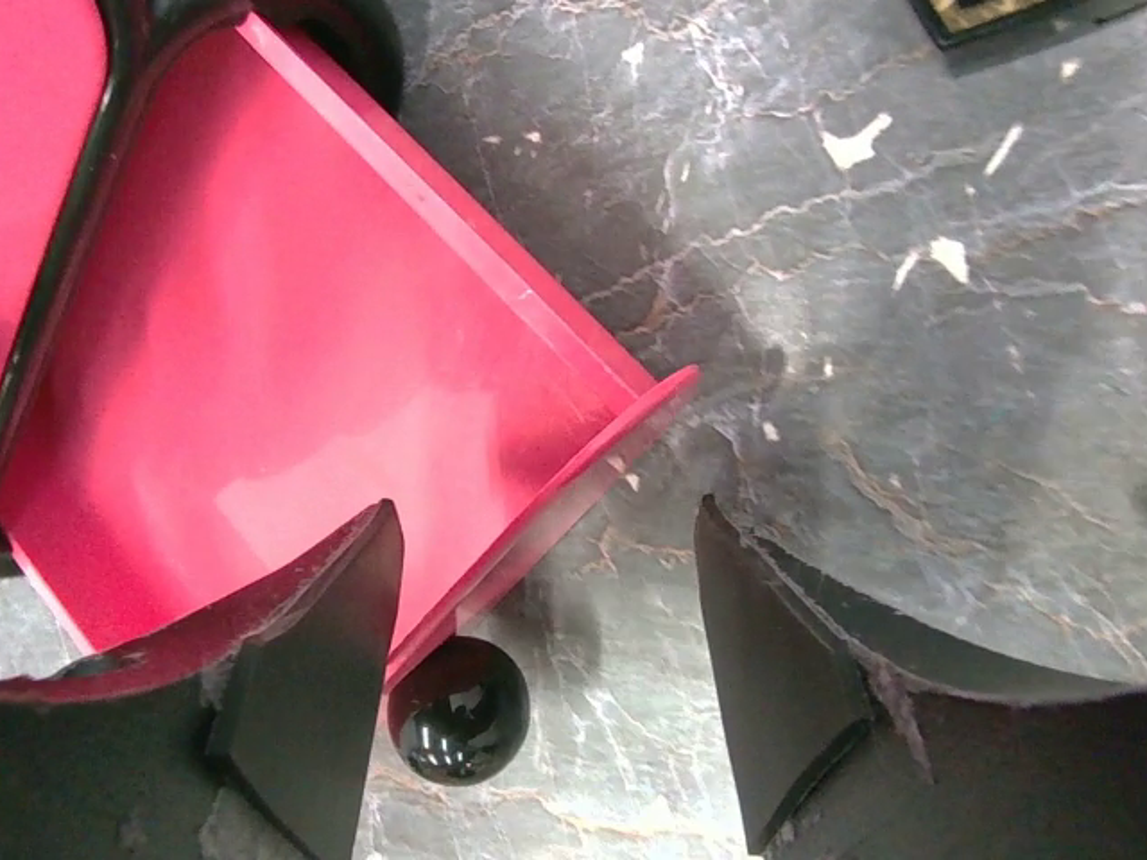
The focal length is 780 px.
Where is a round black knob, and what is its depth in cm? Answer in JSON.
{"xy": [461, 713], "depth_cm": 15.1}
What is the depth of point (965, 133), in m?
0.122
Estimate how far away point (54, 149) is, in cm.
12.8
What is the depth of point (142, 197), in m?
0.193
